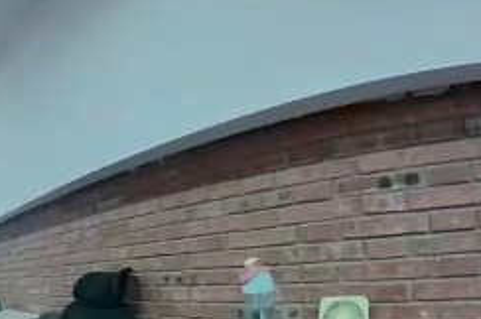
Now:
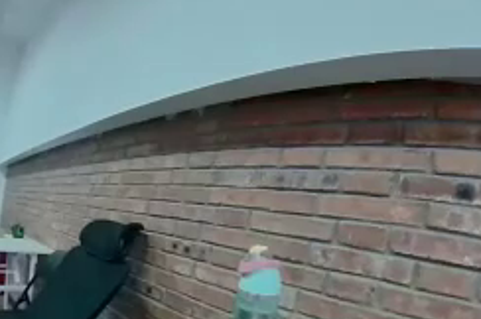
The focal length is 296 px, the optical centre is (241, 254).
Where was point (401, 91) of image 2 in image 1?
[321, 118]
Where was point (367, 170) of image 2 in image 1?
[310, 183]
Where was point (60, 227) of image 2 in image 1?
[40, 291]
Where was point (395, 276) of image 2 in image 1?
[350, 255]
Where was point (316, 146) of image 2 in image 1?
[266, 173]
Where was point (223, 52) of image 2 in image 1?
[175, 111]
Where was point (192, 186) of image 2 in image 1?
[168, 225]
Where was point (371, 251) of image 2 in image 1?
[328, 241]
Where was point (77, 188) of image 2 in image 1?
[50, 249]
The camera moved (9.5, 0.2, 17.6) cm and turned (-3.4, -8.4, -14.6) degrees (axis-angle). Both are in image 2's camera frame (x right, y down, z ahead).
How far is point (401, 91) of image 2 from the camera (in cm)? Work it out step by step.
Same point in image 1: (321, 118)
Lens distortion: too large to triangulate
Depth by eye ≈ 57.1 cm
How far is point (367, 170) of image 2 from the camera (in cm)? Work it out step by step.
Same point in image 1: (310, 183)
Lens distortion: too large to triangulate
Depth by eye ≈ 61.9 cm
